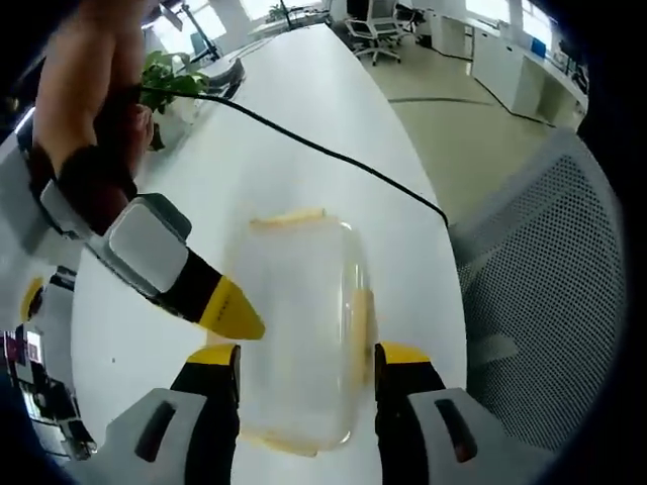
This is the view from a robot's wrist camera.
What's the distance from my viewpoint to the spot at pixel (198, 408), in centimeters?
4.4 centimeters
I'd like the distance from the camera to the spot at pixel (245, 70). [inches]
23.5 inches
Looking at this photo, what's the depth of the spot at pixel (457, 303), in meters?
0.170 meters
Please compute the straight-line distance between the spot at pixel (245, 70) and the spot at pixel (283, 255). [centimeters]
82.2 centimeters
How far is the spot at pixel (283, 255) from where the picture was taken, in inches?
9.3 inches
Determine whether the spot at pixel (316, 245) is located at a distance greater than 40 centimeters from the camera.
no
